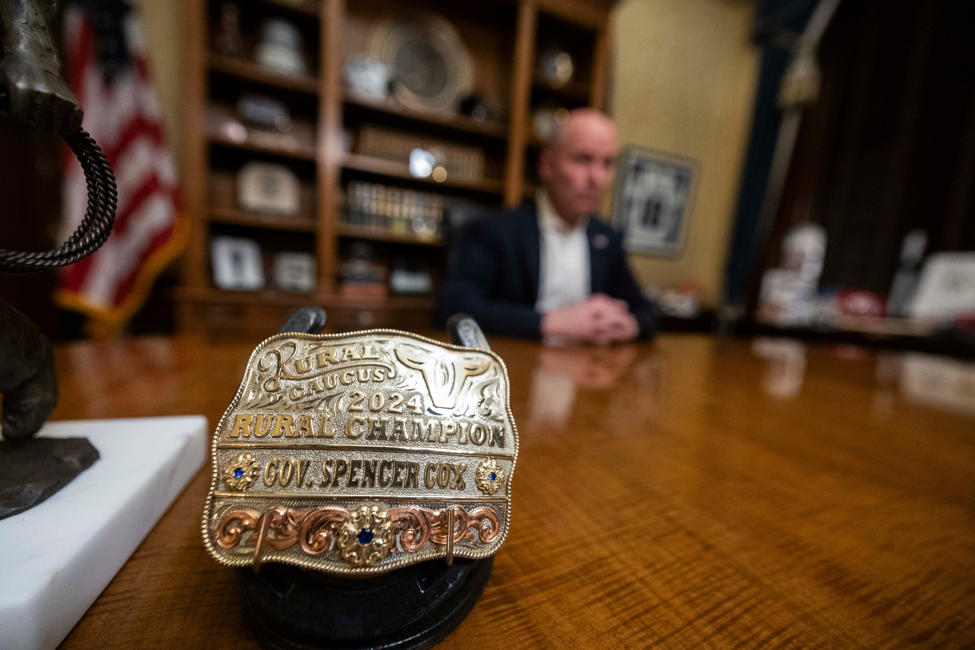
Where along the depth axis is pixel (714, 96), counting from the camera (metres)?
About 3.01 m.
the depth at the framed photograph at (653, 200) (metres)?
About 2.92 m.
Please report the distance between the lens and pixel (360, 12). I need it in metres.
About 2.09 m.
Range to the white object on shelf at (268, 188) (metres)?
About 2.04 m.
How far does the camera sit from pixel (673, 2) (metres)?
About 2.79 m.
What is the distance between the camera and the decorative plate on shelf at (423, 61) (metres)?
About 2.16 m.
